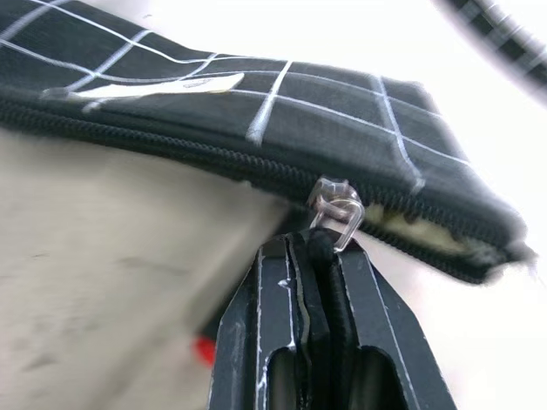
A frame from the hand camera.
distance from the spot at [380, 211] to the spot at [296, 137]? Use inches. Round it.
1in
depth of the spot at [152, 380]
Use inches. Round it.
5in
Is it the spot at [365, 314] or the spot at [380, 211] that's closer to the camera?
the spot at [365, 314]
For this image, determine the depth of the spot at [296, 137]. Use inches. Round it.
3in
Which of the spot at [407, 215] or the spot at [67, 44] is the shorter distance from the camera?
the spot at [407, 215]
